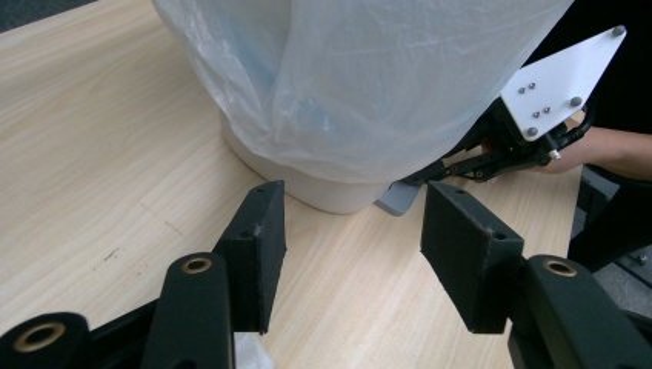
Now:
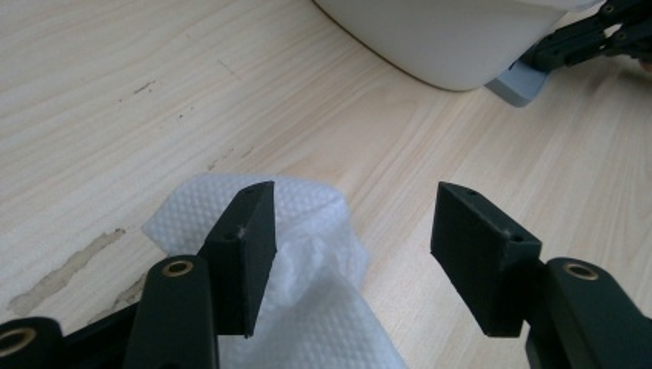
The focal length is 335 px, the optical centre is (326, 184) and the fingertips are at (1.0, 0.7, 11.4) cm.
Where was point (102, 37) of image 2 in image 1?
[78, 218]
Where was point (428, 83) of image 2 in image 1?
[325, 211]
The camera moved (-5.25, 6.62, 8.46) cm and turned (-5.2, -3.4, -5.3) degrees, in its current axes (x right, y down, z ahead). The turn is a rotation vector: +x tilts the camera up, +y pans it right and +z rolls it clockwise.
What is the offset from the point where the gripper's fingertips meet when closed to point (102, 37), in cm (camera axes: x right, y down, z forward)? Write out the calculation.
In image 1: (78, 218)
Lens distortion: small
Corrected for the turn = (78, 218) rotated by (5.2, 3.4, 5.3) degrees = (107, 166)
Disparity in y = 166 - 37 = 129 px
Pixels from centre = 166 - 184 = -18 px
Depth = (focal length * move down - pixels from centre * move ahead) / disparity = (335 * 6.62 - (-18) * 8.46) / 129 = (2217.7 - (-152.28)) / 129 = 2369.98 / 129 = 18.4 cm
Right of the camera ~ -12.4 cm
Down from the camera ~ -8.2 cm
From the fingertips = (right, down, depth) - fingertips = (-12.4, -8.2, 18.4) - (1.0, 0.7, 11.4) = (-13.4, -8.9, 7.0) cm
Between the fingers? no
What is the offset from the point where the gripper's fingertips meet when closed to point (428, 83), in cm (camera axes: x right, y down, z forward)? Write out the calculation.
In image 1: (325, 211)
Lens distortion: small
Corrected for the turn = (325, 211) rotated by (5.2, 3.4, 5.3) degrees = (344, 181)
Disparity in y = 181 - 83 = 98 px
Pixels from centre = 181 - 184 = -3 px
Depth = (focal length * move down - pixels from centre * move ahead) / disparity = (335 * 6.62 - (-3) * 8.46) / 98 = (2217.7 - (-25.38)) / 98 = 2243.08 / 98 = 22.9 cm
Right of the camera = (x - centre x) * depth / focal length = (428 - 326) * 22.9 / 335 = 7.0 cm
Down from the camera = (y - centre y) * depth / focal length = (83 - 184) * 22.9 / 335 = -6.9 cm
From the fingertips = (right, down, depth) - fingertips = (7.0, -6.9, 22.9) - (1.0, 0.7, 11.4) = (6.0, -7.6, 11.5) cm
Between the fingers? no
